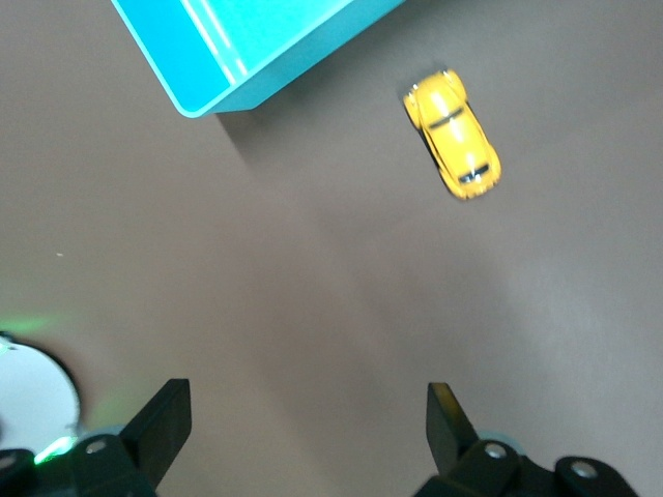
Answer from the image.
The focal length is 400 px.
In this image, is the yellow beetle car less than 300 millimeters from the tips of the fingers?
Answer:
Yes
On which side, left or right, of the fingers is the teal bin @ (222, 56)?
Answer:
Left
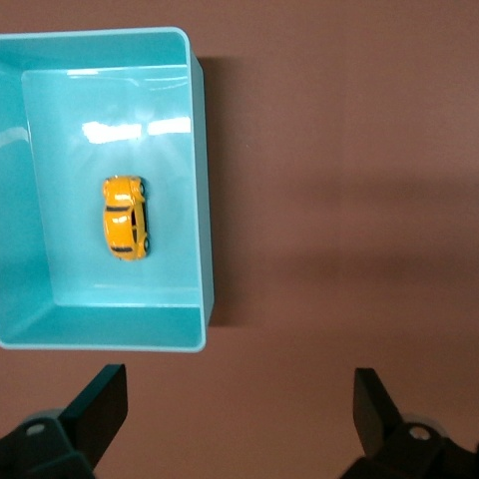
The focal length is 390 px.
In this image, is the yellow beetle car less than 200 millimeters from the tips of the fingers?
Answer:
No
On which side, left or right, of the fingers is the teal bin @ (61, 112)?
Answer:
Left
